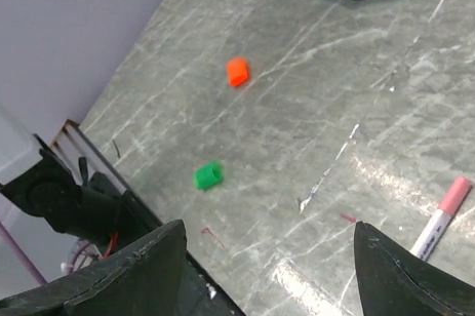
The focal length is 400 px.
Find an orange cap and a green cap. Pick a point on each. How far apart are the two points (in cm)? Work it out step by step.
Orange cap: at (236, 67), depth ≈ 50.5 cm
Green cap: at (208, 174), depth ≈ 45.9 cm
Difference in the image plane ≈ 13.8 cm
Depth difference = 50.5 − 45.9 = 4.6 cm
Total distance = √(difference in the image plane² + depth difference²) = √(13.8² + 4.6²) = 14.5 cm
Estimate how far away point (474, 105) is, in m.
0.333
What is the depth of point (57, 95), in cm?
70.1
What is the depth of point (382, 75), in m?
0.394
